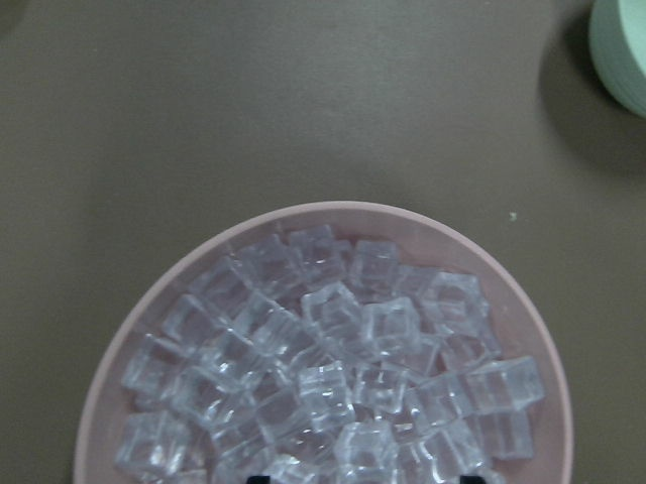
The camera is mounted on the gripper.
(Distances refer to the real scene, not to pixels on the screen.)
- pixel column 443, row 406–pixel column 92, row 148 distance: 9.3 inches.
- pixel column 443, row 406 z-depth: 8.8 inches.
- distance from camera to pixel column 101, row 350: 10.3 inches.
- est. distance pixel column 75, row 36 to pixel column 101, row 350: 7.2 inches.
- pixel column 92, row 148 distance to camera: 10.6 inches.
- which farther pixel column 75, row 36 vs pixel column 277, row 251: Pixel column 75, row 36.
